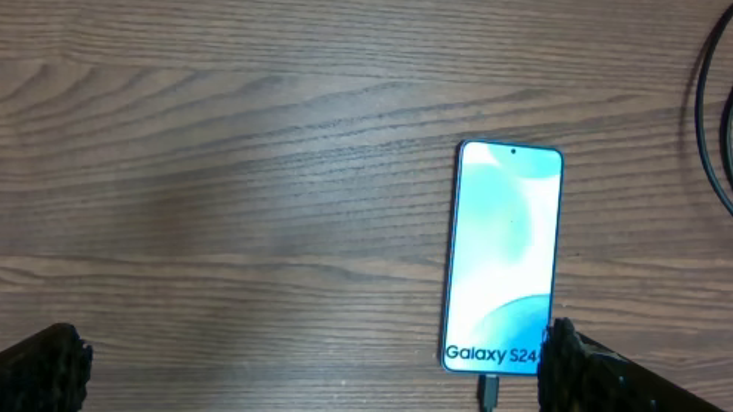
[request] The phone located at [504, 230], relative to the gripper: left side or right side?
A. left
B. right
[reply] B
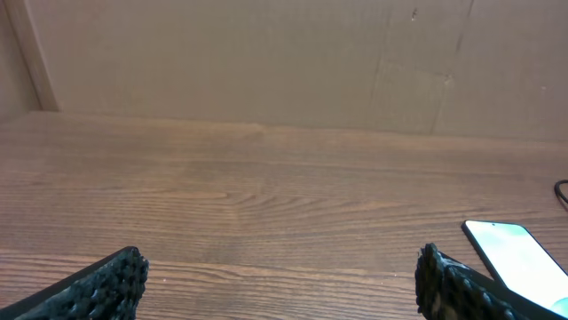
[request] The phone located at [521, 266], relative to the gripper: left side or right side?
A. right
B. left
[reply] A
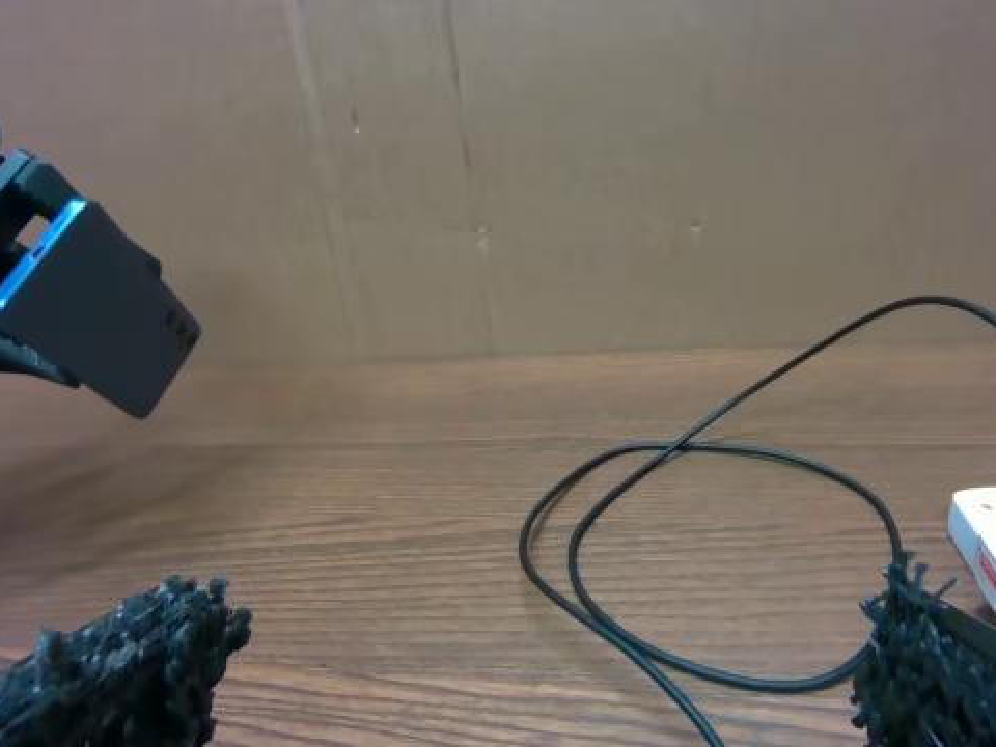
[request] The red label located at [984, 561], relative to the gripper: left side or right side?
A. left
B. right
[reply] B
